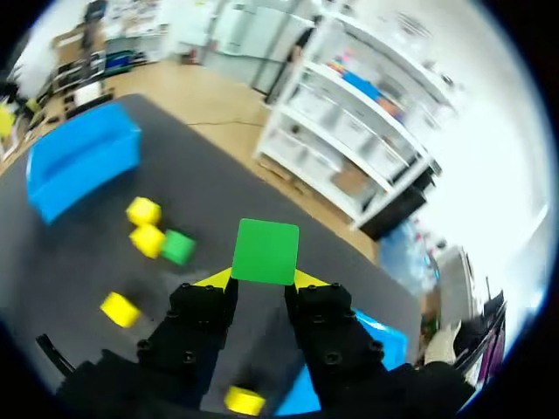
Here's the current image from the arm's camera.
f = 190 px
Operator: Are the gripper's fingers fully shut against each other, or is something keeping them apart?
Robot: Held apart by a block
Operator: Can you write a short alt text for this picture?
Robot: A robot gripper holds a green block above a dark table scattered with small colored cubes.
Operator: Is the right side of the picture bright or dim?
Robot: Very bright, nearly washed out
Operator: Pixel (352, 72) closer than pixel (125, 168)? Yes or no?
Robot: no
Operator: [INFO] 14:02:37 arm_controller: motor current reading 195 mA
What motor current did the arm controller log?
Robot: The arm controller logged a motor current of 195 mA.
